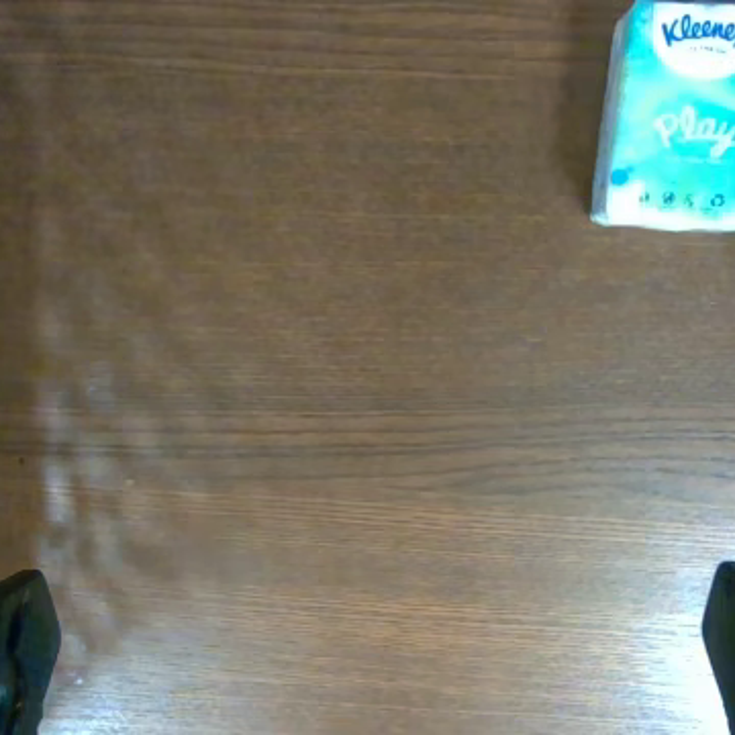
fingertip distance (the Kleenex tissue pack at x=695, y=52): 0.221 meters.
